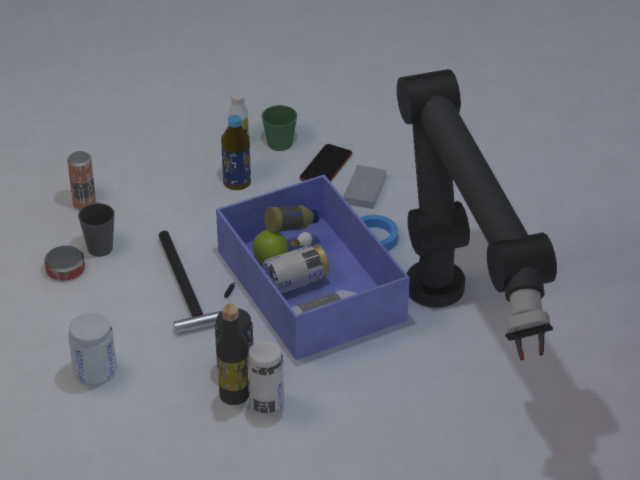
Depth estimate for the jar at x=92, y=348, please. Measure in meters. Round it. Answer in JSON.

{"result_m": 3.3}

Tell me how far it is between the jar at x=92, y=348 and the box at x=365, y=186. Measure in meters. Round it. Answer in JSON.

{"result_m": 0.8}

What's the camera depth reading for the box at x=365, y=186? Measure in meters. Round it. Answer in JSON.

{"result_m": 3.9}

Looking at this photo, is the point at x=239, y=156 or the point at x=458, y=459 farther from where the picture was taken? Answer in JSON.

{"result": "point at x=239, y=156"}

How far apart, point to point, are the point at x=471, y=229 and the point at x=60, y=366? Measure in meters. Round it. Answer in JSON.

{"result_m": 1.0}

